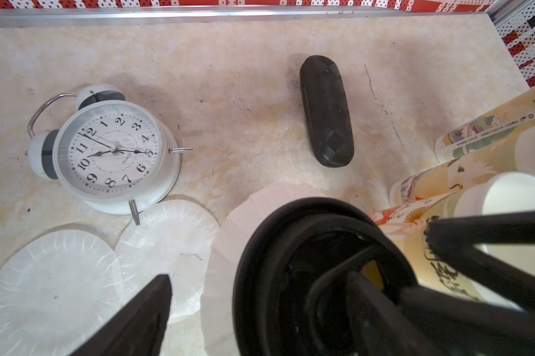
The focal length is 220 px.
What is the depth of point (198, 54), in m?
0.33
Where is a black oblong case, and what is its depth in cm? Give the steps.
Pixel: (326, 112)
Opposite edges: (316, 55), (336, 167)
Span in pixels = √((336 − 316)² + (167 − 55)²) = 114 px
True span ≈ 16.0 cm
Distance from the camera = focal length × true span ÷ span in pixels = 220 × 16.0 ÷ 114 = 30.9 cm
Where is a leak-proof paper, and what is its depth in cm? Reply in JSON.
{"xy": [256, 212], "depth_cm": 10.5}
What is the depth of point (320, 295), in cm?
8.8
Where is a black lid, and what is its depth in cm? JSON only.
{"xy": [266, 246], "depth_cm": 9.7}
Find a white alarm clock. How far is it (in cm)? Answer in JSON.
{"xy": [110, 152], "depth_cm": 22.7}
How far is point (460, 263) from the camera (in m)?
0.09
